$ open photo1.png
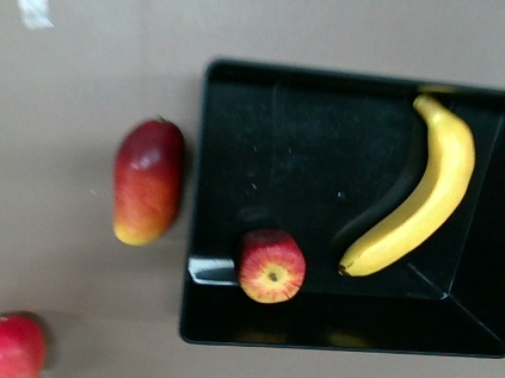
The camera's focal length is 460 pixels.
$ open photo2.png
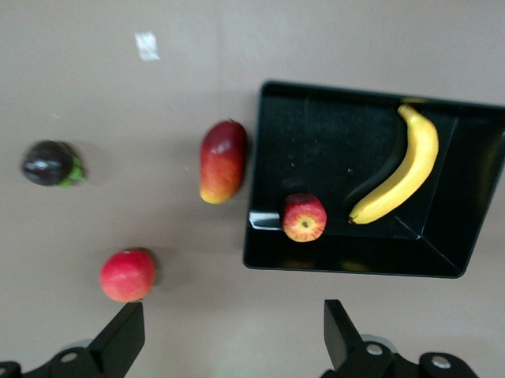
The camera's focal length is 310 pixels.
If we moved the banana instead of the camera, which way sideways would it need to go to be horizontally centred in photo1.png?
left
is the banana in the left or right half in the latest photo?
right
